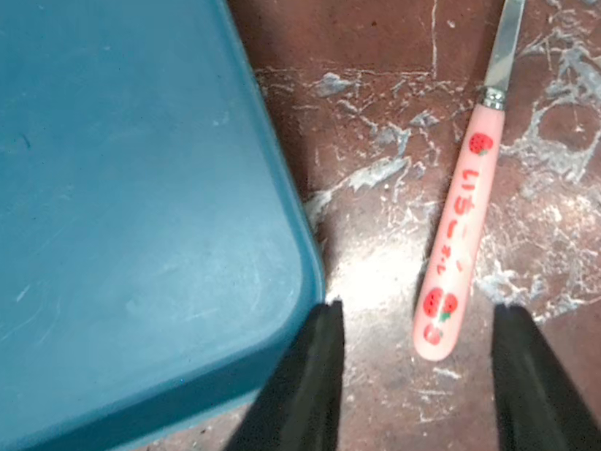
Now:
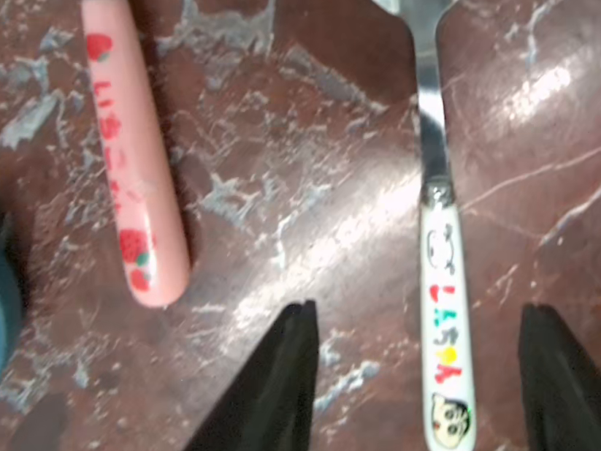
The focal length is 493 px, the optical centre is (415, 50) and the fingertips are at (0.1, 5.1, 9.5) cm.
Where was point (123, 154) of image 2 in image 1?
[465, 229]
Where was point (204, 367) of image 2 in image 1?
[421, 424]
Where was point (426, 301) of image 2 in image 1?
out of view
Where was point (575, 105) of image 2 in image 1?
out of view
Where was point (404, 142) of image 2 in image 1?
out of view
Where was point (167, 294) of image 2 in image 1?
[442, 353]
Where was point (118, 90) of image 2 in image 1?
[481, 180]
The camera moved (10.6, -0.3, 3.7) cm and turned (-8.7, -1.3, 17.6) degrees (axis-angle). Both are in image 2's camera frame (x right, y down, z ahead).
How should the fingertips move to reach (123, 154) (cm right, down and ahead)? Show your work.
In image 1: (465, 229)
Lens distortion: small
Without the rotation = (465, 229) rotated by (8.7, 1.3, -17.6) degrees = (513, 126)
Shift in x = 513 − 123 = 390 px
Pixels from centre = 513 − 415 = 98 px
Depth = (focal length × move right − pixels from centre × move ahead) / shift = (493 × 10.6 − 98 × 3.7) / 390 = (5225.8 − 362.6) / 390 = 4863.2 / 390 = 12.5 cm
Right of the camera = (x − centre x) × depth / focal length = (123 − 415) × 12.5 / 493 = -7.4 cm
Down from the camera = (y − centre y) × depth / focal length = (154 − 50) × 12.5 / 493 = 2.6 cm
From the fingertips = (right, down, depth) − fingertips = (-7.4, 2.6, 12.5) − (0.1, 5.1, 9.5) = (-7.5, -2.5, 3.0) cm
Between the fingers? no
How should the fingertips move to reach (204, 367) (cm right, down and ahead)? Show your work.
In image 1: (421, 424)
Lens distortion: small
Without the rotation = (421, 424) rotated by (8.7, 1.3, -17.6) degrees = (523, 301)
Shift in x = 523 − 204 = 319 px
Pixels from centre = 523 − 415 = 108 px
Depth = (focal length × move right − pixels from centre × move ahead) / shift = (493 × 10.6 − 108 × 3.7) / 319 = (5225.8 − 399.6) / 319 = 4826.2 / 319 = 15.1 cm
Right of the camera ≈ -6.5 cm
Down from the camera ≈ 9.1 cm
From the fingertips = (right, down, depth) − fingertips = (-6.5, 9.1, 15.1) − (0.1, 5.1, 9.5) = (-6.6, 4.0, 5.6) cm
Between the fingers? no
